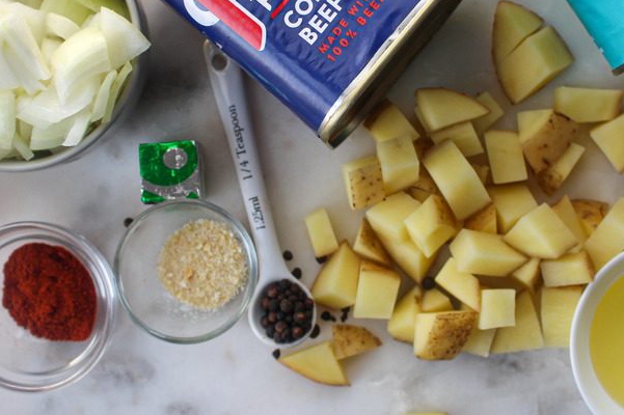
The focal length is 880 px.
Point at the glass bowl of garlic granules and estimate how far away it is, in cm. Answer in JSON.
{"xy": [186, 271], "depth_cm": 33.2}
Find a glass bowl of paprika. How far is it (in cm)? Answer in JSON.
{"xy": [33, 305], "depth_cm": 32.7}
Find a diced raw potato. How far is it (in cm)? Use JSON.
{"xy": [485, 254], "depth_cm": 32.3}
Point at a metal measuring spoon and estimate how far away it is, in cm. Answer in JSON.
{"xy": [251, 187], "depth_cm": 33.7}
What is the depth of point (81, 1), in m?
0.30
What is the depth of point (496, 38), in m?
0.34
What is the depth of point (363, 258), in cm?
34.2
